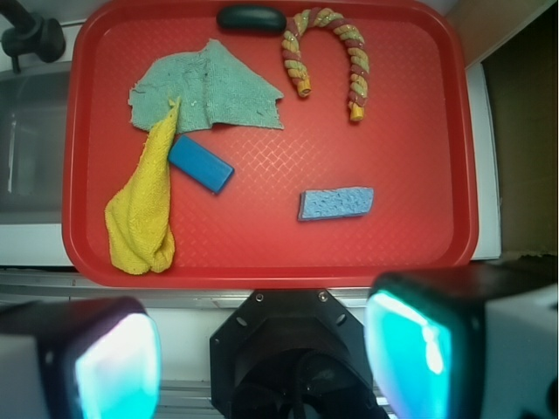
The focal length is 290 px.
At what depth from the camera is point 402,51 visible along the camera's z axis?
0.921 feet

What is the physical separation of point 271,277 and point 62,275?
0.641 feet

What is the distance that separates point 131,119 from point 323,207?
0.196 meters

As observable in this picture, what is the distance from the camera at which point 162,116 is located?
263 millimetres

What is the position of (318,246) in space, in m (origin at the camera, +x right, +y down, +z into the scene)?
(0.049, 0.030, 0.266)

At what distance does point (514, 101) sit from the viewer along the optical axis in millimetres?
256

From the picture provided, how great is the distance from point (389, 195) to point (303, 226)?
0.291ft

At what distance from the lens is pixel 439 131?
10.95 inches

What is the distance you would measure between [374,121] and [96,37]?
0.934ft

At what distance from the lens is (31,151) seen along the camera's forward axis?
26.4cm

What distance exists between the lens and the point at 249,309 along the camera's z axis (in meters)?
0.235

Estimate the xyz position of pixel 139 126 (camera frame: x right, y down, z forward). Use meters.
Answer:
(-0.117, -0.081, 0.263)

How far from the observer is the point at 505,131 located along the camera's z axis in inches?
10.65

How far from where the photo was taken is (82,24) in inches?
10.70

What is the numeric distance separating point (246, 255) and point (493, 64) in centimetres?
32.3

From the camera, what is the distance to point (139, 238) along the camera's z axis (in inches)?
9.27

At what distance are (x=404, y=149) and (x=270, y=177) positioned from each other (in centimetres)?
13.4

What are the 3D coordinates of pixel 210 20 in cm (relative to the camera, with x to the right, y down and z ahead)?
(-5.5, -19.1, 27.5)
